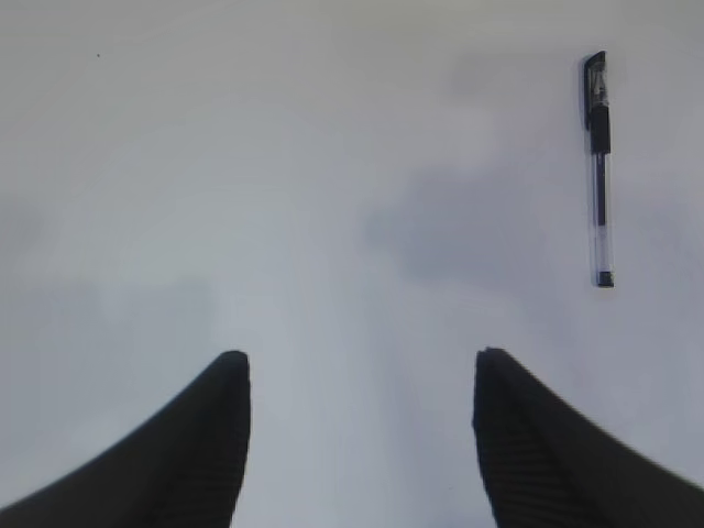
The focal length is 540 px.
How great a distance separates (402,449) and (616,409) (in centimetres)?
12.2

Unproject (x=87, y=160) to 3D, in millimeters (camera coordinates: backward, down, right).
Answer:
(-330, -52, -160)

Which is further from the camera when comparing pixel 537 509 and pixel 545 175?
pixel 545 175

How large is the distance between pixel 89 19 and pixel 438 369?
0.309m

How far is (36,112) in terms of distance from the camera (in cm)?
33.6

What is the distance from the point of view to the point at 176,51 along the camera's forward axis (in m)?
0.346

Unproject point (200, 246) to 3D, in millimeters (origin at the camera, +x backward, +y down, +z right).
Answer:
(-319, 1, -90)

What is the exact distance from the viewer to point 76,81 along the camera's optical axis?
340 mm

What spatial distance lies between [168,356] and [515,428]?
25.1cm

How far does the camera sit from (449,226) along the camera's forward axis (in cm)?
32.5

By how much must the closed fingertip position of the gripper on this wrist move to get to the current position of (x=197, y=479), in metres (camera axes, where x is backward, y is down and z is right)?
(0.035, 0.005, -0.027)

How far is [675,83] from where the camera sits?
34.8cm

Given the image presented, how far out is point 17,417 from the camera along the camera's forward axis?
0.297 m

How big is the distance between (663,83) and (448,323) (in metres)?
0.210

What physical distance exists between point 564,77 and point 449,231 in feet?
0.419

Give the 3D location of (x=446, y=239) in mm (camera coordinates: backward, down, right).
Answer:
(-323, -4, 56)

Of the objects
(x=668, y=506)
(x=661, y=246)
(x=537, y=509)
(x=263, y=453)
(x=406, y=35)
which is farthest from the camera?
(x=406, y=35)

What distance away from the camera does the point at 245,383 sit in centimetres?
11.5

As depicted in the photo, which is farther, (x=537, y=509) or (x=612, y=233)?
(x=612, y=233)

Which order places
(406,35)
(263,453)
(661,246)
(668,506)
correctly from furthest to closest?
(406,35), (661,246), (263,453), (668,506)

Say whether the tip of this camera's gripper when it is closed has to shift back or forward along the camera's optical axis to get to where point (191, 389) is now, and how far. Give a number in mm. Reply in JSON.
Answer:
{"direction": "back", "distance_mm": 22}

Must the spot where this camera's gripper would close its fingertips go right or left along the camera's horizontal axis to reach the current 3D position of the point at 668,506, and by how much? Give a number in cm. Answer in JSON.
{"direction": "right", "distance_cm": 3.5}

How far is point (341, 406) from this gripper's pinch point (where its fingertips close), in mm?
190

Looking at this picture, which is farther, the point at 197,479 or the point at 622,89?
the point at 622,89

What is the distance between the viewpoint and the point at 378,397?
303 millimetres

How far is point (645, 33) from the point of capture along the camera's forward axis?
0.356m

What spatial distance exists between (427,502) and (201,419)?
0.239m
